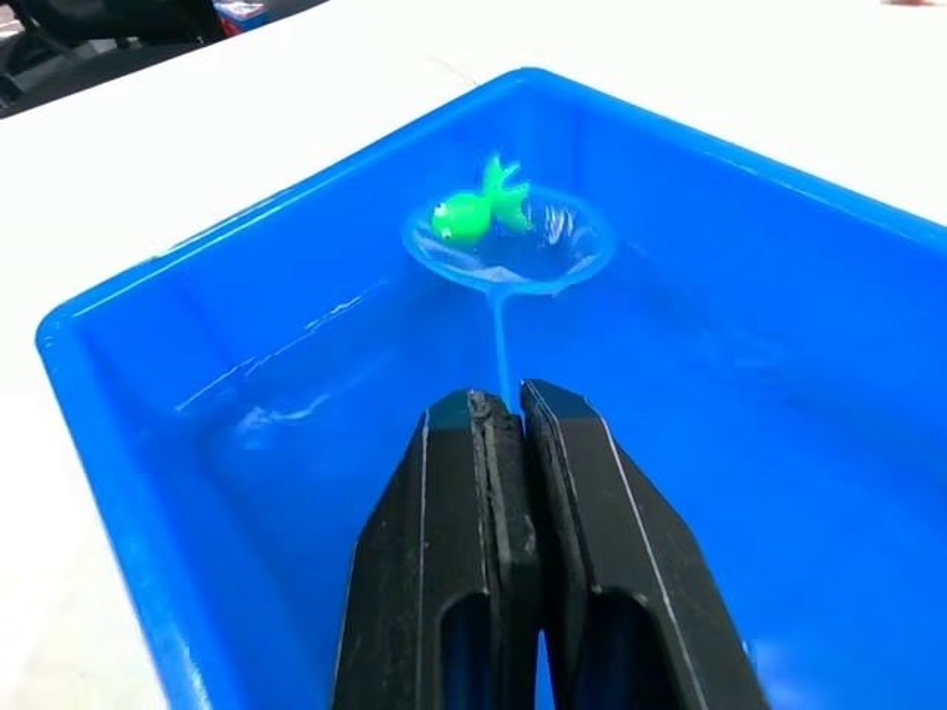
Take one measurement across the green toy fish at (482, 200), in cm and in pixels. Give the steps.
True size ≈ 4.0 cm
Opposite edges: (432, 214), (528, 188)
Size in pixels = sqrt((528 - 432)^2 + (214 - 188)^2) = 99 px
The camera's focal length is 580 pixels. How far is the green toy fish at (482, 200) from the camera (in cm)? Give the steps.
Depth = focal length * true size / size in pixels = 580 * 4.0 / 99 = 23.4 cm
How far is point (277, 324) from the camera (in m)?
0.224
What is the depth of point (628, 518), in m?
0.062
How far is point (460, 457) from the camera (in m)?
0.069
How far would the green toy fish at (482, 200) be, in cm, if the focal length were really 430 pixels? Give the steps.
Depth = focal length * true size / size in pixels = 430 * 4.0 / 99 = 17.4 cm
